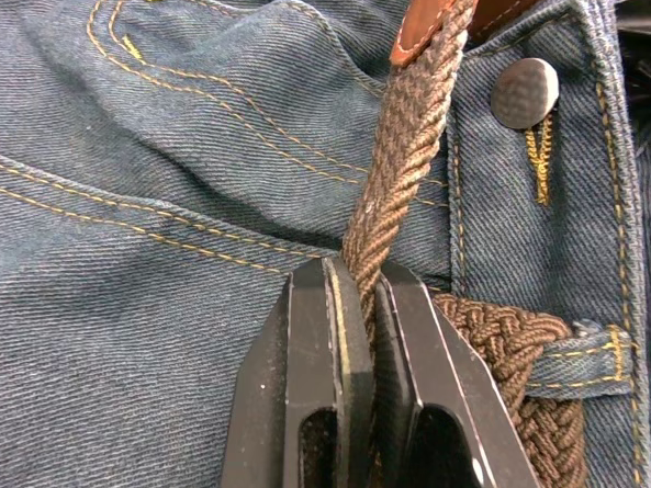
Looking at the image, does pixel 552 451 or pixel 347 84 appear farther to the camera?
pixel 347 84

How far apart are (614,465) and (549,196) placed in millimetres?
54

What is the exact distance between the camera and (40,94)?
116 millimetres

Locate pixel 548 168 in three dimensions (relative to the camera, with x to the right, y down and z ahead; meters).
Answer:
(0.050, -0.017, 0.095)

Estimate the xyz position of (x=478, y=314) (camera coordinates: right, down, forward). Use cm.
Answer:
(3.0, 1.4, 8.3)

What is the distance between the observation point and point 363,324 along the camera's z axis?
0.229ft

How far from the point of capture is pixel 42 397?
80mm

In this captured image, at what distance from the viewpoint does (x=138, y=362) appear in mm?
86

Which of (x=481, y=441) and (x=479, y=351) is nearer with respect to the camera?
(x=481, y=441)

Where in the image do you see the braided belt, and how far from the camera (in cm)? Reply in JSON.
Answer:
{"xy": [404, 152], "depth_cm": 7.9}

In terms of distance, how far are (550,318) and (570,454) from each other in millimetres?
25

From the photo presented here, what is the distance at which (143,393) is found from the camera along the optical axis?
0.274ft

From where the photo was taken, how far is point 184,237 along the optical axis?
0.10 metres

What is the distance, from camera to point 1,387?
7.9 centimetres

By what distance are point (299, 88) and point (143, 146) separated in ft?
0.14

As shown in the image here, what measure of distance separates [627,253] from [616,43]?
44 mm

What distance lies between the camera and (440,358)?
6.3cm

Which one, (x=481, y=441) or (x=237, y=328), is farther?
(x=237, y=328)
